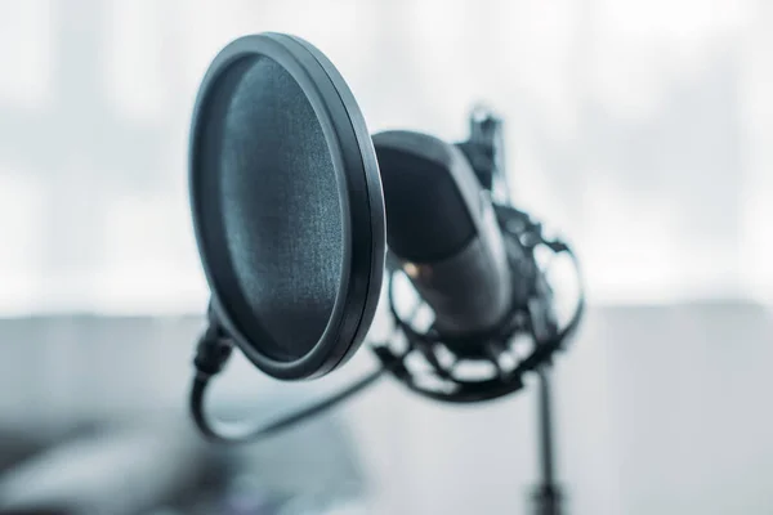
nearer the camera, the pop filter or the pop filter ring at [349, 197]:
The pop filter ring
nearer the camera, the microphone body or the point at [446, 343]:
The microphone body
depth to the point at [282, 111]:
619 mm
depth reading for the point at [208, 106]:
676 mm
